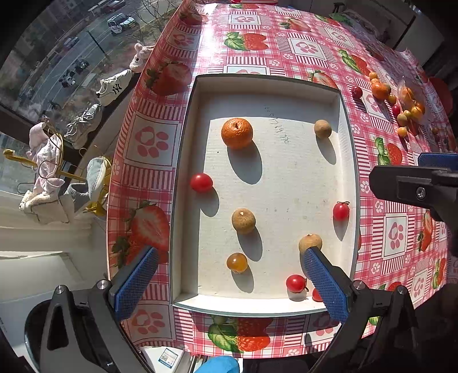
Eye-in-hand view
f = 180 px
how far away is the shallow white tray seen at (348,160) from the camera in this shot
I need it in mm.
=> around 189mm
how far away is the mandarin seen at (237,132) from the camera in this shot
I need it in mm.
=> around 183mm
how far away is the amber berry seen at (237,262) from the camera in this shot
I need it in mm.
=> around 177mm
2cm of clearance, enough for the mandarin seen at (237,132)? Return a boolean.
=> false
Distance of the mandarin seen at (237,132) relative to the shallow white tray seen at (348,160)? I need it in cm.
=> around 14.6cm
